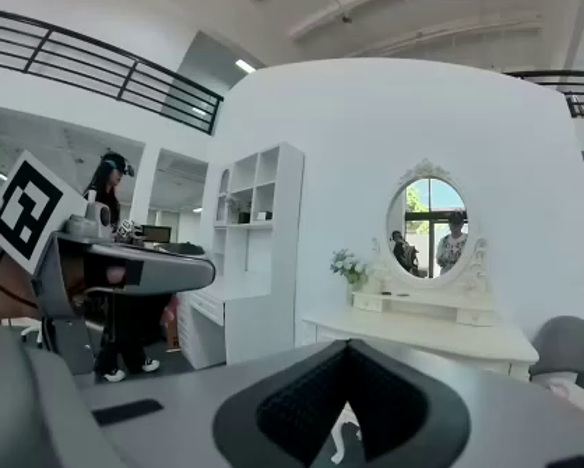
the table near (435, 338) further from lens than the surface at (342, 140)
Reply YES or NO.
NO
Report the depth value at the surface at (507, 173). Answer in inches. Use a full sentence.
The camera sees the surface at (507, 173) at a depth of 26.1 inches.
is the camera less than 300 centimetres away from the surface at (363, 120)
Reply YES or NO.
YES
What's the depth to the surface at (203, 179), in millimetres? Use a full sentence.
The camera sees the surface at (203, 179) at a depth of 3766 millimetres.
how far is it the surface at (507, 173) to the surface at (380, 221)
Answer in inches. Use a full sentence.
Measured in 3D, the distance from the surface at (507, 173) to the surface at (380, 221) is 29.1 inches.
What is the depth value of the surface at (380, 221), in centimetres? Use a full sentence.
The range from the camera to the surface at (380, 221) is 113.8 centimetres.
